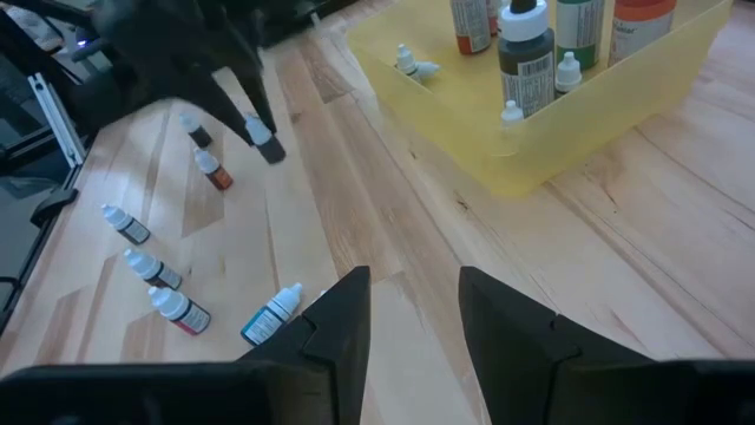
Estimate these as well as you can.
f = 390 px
Question: Where does the white cap at (x=568, y=74) sit, left or right, with respect to the gripper? Answer in JSON.
Answer: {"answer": "right"}

Question: Relative to the gripper, where exactly is the yellow bin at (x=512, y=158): left/right, above/below, ahead/behind in inches? Roughly is fine. Answer in JSON. Positive means right and down and forward.
Answer: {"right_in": 3, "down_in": 0, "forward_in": 5}

Question: Question for the scene: gripper goes 4 inches ahead in its facing direction — is the white cap at (x=568, y=74) still beyond it? Answer in JSON.
Answer: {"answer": true}

Question: Along the gripper's own up/down axis, how far is the white cap at (x=568, y=74) from the gripper's pointing line in inches? Roughly is fine. Answer in JSON. Positive means down.
Answer: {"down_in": -2}

